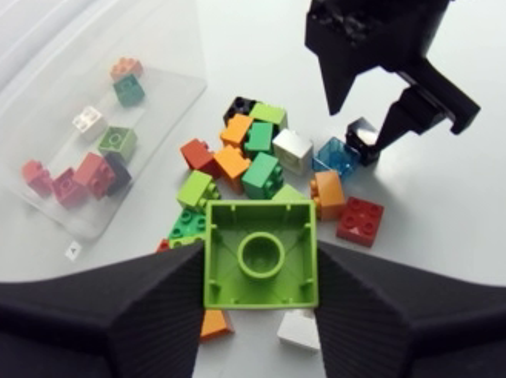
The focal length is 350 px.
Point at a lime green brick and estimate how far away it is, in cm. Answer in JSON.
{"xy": [262, 237], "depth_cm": 9.4}
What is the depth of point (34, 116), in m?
0.194
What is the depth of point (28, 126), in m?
0.192
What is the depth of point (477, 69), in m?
0.374
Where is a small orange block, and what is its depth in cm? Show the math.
Position in the image: (326, 183)
Edges: (322, 173), (333, 219)
Size in pixels = sqrt((333 - 322)^2 + (219 - 173)^2) = 47 px
True size: about 3.9 cm
Depth = focal length * true size / size in pixels = 350 * 3.9 / 47 = 29.0 cm
